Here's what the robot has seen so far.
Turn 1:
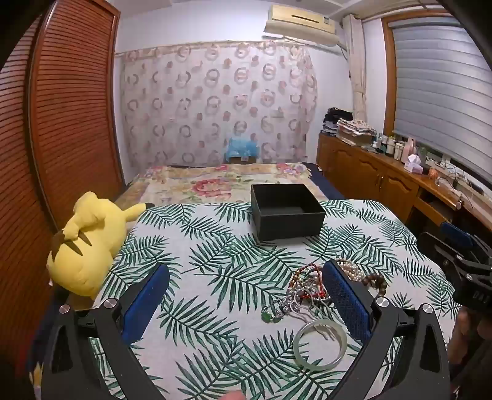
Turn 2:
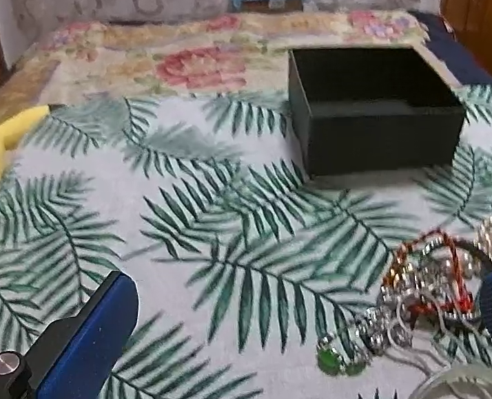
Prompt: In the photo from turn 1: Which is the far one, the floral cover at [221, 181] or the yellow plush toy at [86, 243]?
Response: floral cover

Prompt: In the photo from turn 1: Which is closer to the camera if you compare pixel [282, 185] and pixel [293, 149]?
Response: pixel [282, 185]

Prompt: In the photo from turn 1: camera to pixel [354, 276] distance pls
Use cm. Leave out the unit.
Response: 25.6

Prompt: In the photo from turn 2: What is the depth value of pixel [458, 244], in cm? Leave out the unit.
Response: 24.9

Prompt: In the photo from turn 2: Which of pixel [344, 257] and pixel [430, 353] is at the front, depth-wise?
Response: pixel [430, 353]

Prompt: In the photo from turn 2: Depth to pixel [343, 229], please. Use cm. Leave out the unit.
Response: 28.7

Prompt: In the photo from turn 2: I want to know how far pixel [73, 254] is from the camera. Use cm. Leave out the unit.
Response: 28.2

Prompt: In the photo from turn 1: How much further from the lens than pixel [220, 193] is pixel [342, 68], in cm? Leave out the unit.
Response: 52.6

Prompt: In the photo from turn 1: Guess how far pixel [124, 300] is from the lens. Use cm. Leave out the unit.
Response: 6.6

